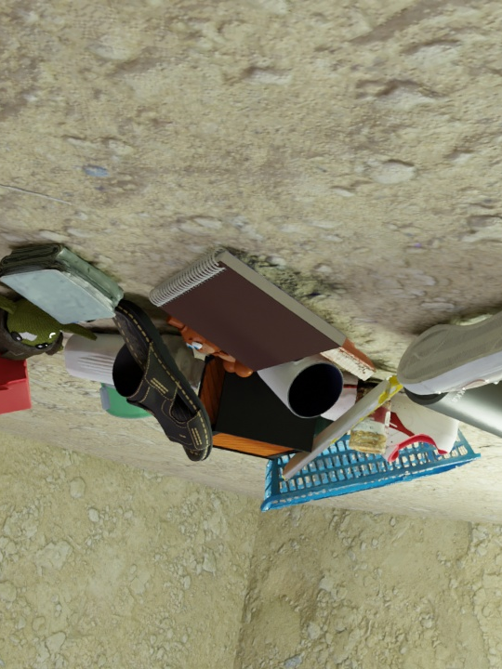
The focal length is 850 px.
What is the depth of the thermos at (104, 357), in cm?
128.8
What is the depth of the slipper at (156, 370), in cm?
115.0
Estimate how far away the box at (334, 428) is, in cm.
122.7
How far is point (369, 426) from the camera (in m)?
1.27
